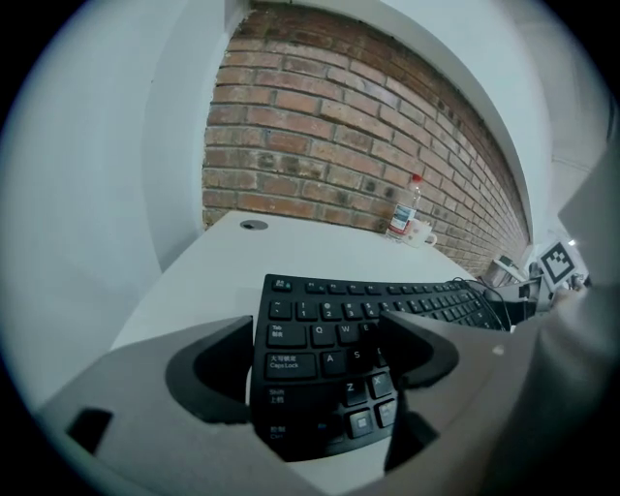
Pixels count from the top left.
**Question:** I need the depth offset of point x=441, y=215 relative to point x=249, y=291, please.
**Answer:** About 14.2 inches

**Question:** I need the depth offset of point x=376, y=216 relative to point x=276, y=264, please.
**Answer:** About 10.0 inches

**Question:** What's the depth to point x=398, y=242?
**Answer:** About 17.7 inches

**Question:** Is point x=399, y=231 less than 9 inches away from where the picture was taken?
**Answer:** No

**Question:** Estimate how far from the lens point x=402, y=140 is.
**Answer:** About 14.5 inches

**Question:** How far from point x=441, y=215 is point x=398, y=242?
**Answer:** About 12.9 inches

